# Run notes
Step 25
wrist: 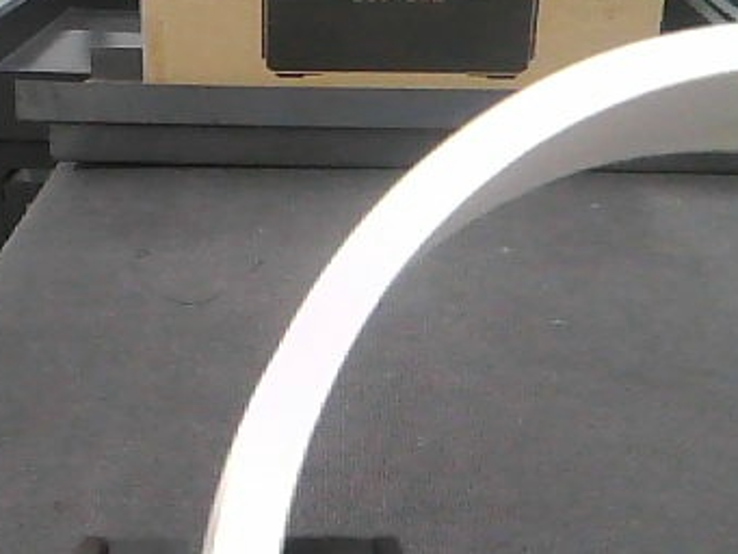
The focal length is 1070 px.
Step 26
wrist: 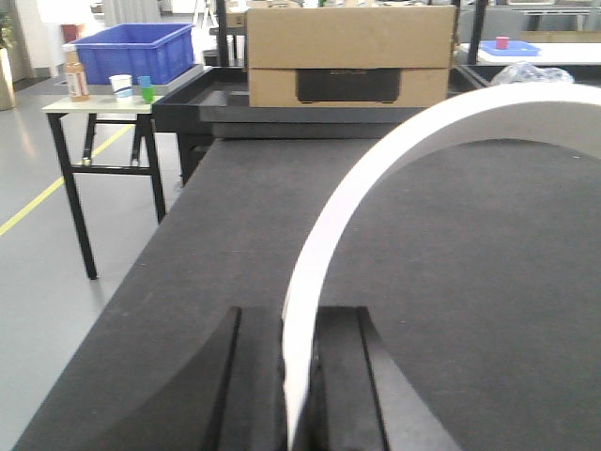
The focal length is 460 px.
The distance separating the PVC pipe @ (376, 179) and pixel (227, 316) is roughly 49 mm.
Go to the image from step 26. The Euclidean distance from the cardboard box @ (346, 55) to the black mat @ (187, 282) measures 656 mm.
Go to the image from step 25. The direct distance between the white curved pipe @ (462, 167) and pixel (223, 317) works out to 660 mm.
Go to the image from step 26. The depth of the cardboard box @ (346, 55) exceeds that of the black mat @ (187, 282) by 416 mm.
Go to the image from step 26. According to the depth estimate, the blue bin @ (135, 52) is 1609 mm from the camera.
